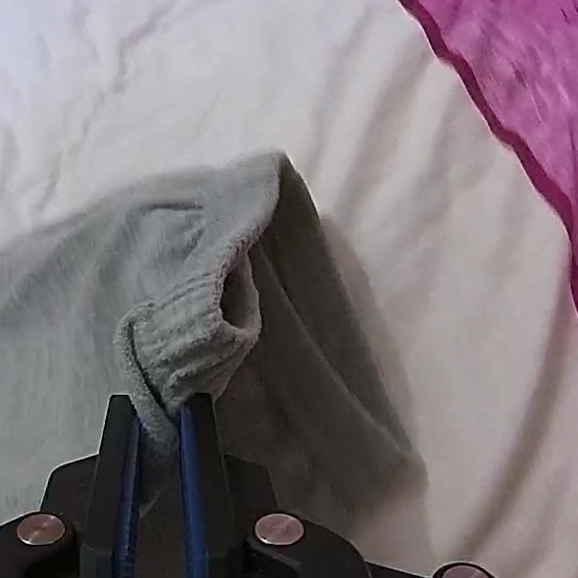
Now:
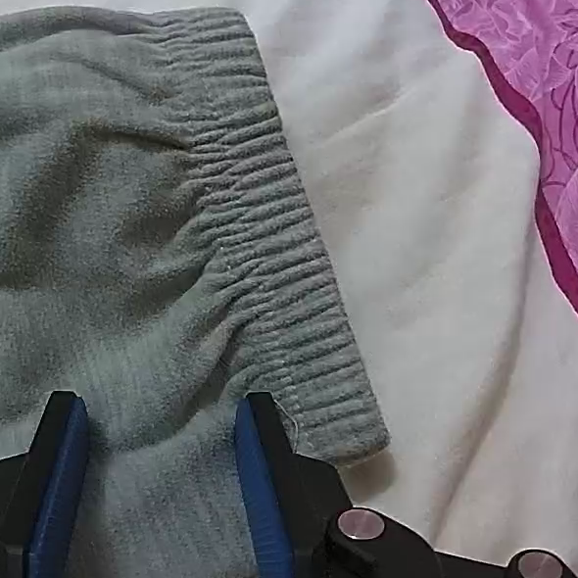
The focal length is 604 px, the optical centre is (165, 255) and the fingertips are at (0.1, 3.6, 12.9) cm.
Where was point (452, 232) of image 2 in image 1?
[494, 321]
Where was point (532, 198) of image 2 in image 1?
[563, 277]
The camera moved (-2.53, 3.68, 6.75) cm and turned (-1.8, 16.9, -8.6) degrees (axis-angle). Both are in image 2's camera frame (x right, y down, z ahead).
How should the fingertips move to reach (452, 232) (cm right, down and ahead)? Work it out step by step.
In image 1: (494, 321)
Lens distortion: too large to triangulate
Depth by eye ≈ 14.6 cm
Right of the camera ≈ 7.5 cm
Down from the camera ≈ -0.6 cm
From the fingertips = (right, down, depth) - fingertips = (7.5, -0.6, 14.6) - (0.1, 3.6, 12.9) = (7.4, -4.2, 1.7) cm
If I closed now, would that point be between the fingertips? no
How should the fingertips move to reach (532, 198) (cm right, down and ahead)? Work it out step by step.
In image 1: (563, 277)
Lens distortion: too large to triangulate
Depth by eye ≈ 15.0 cm
Right of the camera ≈ 10.5 cm
Down from the camera ≈ -1.6 cm
From the fingertips = (right, down, depth) - fingertips = (10.5, -1.6, 15.0) - (0.1, 3.6, 12.9) = (10.4, -5.2, 2.1) cm
If I closed now, would that point be between the fingertips? no
